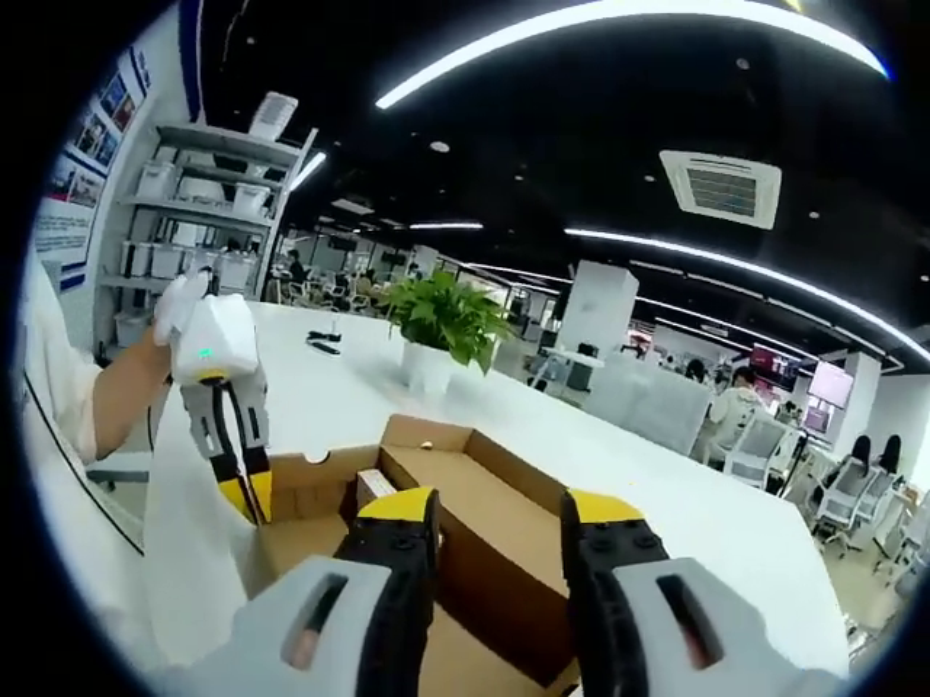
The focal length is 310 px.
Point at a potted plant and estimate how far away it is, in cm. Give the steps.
Pixel: (443, 318)
Endpoints: (407, 339), (504, 313)
Span in the image = √((504 - 407)² + (339 - 313)²) = 100 px
Physical span ≈ 26.1 cm
Distance = focal length × physical span / span in the image = 310 × 26.1 / 100 = 80.9 cm
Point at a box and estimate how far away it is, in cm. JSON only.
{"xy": [504, 545], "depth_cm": 21.9}
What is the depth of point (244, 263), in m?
1.655
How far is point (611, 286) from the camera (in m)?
5.051
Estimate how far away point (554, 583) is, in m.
0.180
